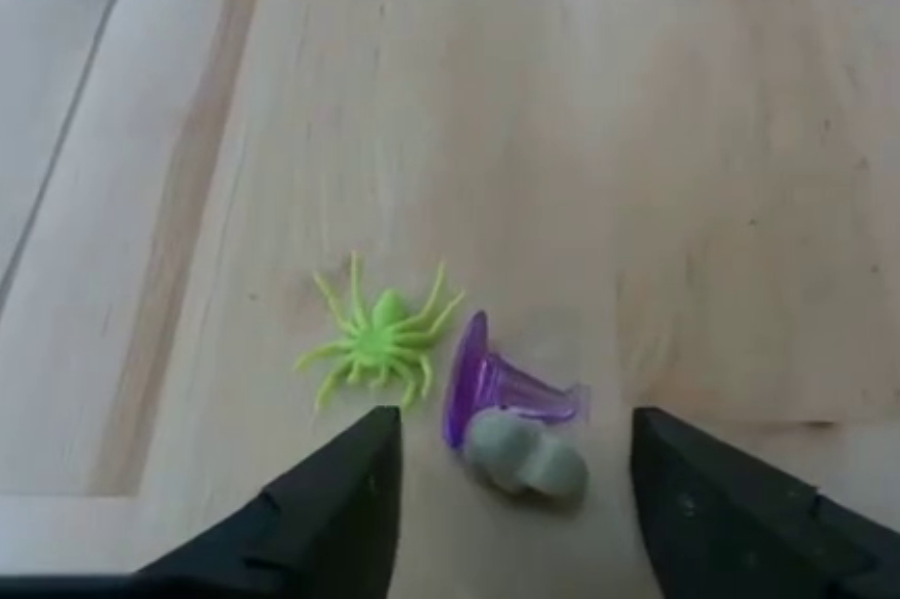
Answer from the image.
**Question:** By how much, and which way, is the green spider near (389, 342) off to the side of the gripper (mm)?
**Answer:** 23 millimetres to the left.

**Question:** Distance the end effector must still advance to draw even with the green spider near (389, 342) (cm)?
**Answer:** About 1.9 centimetres.

